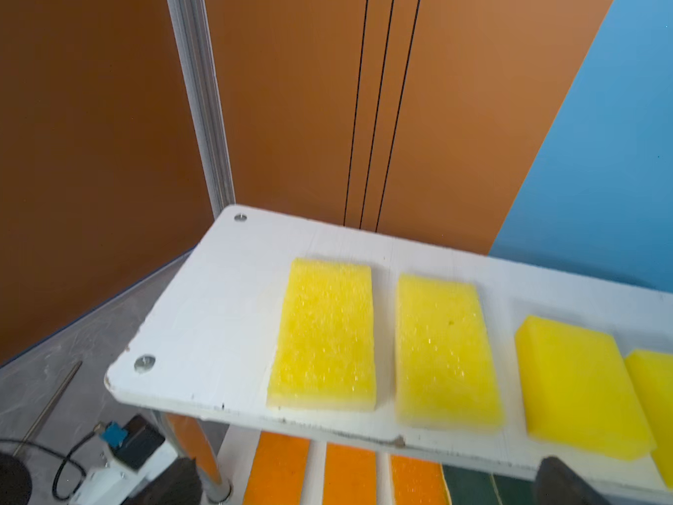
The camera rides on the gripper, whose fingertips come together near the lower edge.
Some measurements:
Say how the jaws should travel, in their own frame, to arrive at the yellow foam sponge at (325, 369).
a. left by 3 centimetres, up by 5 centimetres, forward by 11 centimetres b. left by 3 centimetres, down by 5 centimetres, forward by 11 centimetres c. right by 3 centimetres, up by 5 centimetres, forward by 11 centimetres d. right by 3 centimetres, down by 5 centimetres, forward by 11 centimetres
b
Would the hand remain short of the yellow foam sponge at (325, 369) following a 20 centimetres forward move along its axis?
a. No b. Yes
a
